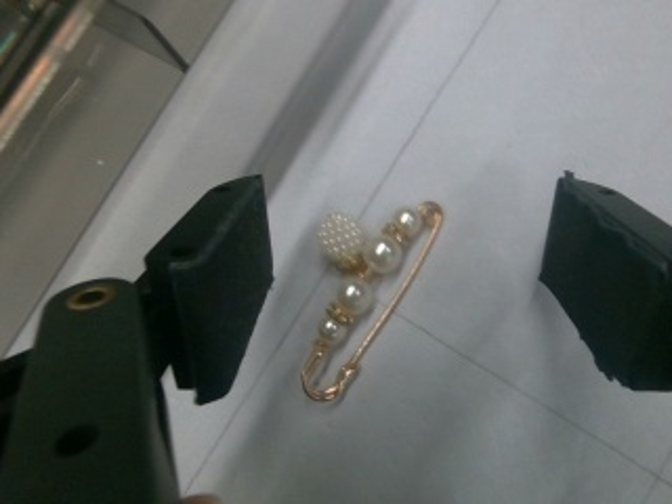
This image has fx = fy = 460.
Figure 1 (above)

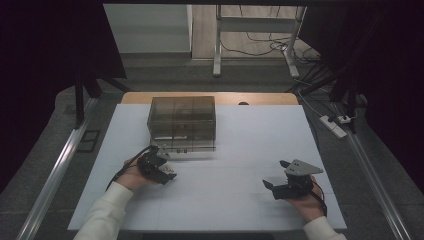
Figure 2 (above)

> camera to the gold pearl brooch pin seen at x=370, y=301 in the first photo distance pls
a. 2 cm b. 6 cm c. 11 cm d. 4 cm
c
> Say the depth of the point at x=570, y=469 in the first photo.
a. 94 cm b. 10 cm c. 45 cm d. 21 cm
b
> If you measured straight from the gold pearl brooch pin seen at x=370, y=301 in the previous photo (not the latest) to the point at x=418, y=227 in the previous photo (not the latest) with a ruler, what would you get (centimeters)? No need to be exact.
2 cm.
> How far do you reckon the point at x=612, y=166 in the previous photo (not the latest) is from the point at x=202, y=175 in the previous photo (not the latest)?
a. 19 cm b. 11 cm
b
